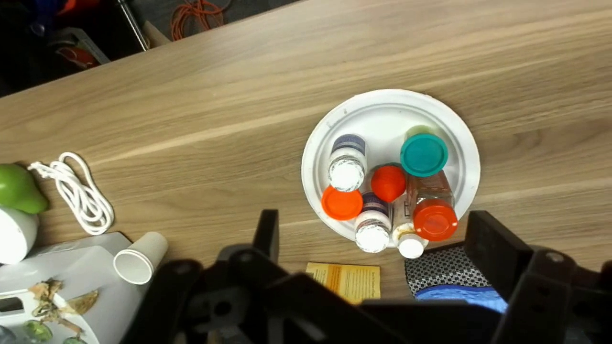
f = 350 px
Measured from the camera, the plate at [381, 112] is 426 mm away.
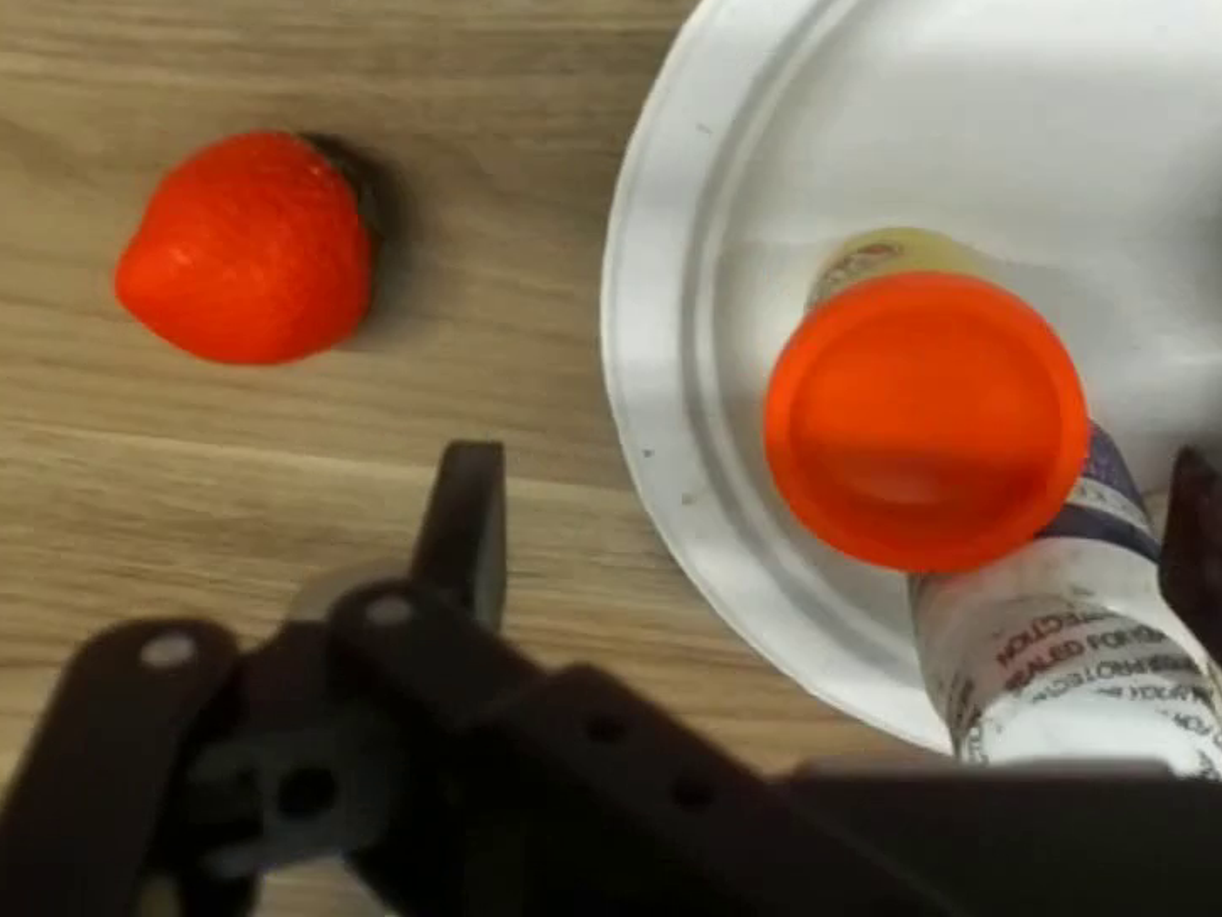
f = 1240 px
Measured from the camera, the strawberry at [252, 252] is 217 mm away.
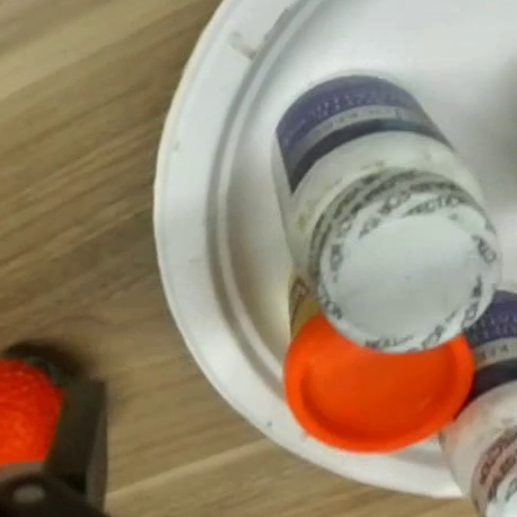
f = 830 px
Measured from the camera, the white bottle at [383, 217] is 169 mm away.
